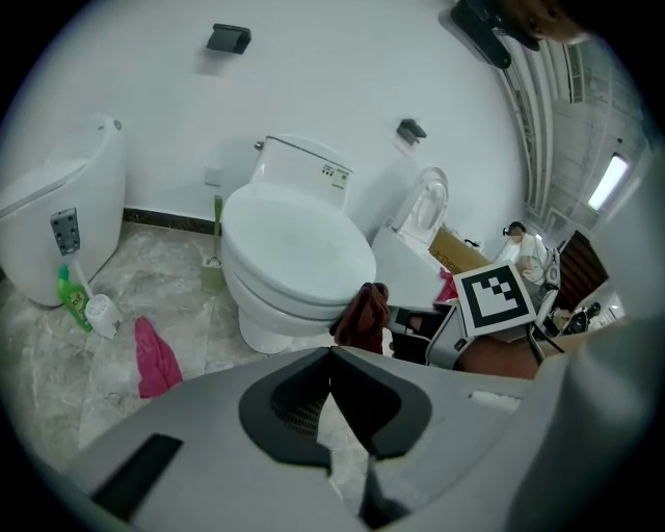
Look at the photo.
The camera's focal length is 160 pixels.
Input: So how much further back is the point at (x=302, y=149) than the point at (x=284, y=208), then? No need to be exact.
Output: 0.16 m.
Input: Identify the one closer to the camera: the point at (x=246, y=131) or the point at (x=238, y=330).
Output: The point at (x=238, y=330).
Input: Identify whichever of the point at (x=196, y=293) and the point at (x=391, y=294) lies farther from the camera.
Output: The point at (x=391, y=294).
